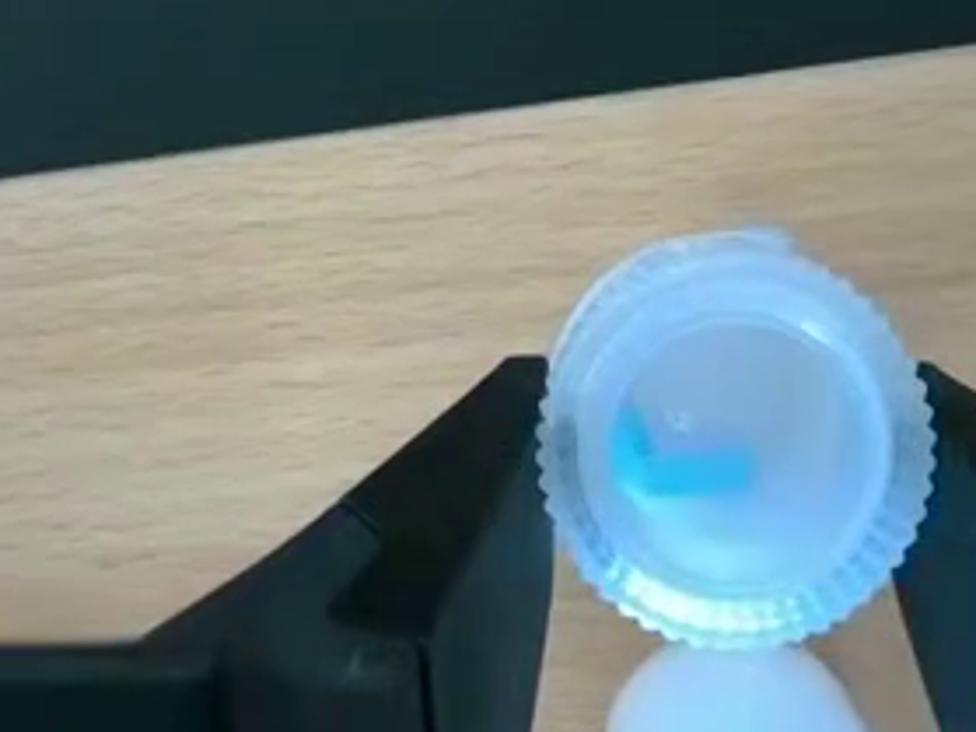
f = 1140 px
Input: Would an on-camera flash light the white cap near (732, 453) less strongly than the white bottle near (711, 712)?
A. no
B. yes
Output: A. no
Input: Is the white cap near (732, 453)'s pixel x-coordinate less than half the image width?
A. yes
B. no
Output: B. no
